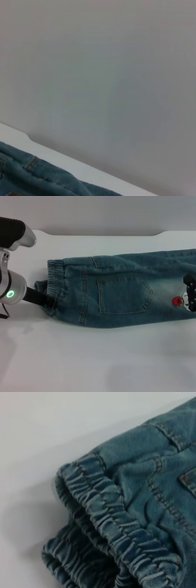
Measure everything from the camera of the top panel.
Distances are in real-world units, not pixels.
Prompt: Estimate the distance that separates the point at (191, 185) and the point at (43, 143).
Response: 307 mm

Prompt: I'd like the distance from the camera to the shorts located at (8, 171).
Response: Around 356 mm.

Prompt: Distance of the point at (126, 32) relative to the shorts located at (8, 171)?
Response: roughly 295 mm

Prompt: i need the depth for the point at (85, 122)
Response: Estimated at 494 mm.

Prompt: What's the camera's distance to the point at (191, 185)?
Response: About 418 mm from the camera.

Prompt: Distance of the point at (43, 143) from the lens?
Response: Estimated at 546 mm.

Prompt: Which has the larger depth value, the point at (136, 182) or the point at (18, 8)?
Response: Probably the point at (18, 8).

